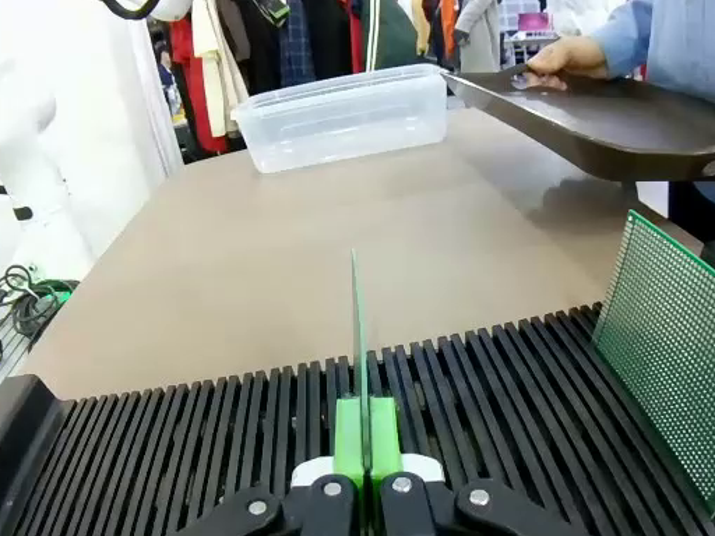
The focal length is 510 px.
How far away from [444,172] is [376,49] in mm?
1263

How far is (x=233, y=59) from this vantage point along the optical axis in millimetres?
1806

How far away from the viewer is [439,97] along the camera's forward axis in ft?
2.241

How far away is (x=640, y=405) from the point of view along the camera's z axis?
0.199 meters

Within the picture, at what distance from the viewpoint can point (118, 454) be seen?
0.230m

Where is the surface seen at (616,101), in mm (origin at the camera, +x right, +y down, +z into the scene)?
(317, -208, 540)

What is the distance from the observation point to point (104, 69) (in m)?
1.637

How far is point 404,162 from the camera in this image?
0.681 metres

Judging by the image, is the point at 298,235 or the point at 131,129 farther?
the point at 131,129

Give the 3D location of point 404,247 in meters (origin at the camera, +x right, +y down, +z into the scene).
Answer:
(0.041, -0.018, 0.439)

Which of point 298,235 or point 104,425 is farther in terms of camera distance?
point 298,235

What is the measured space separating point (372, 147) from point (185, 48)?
1.496 meters

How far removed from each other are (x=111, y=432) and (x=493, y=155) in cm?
56.4

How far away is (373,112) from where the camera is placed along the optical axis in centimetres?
69.1

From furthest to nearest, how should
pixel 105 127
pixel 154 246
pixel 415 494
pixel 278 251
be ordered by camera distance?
pixel 105 127 → pixel 154 246 → pixel 278 251 → pixel 415 494

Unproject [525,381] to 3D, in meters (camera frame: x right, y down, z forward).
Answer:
(0.082, 0.055, 0.231)

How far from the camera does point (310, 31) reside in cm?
174.0

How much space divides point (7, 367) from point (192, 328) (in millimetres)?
487

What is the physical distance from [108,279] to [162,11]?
1.740 ft

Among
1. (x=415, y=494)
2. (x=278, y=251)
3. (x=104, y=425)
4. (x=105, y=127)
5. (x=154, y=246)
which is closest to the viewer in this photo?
(x=415, y=494)

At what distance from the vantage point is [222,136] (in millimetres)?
1967

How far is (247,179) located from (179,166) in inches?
64.32

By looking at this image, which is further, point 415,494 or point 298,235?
point 298,235
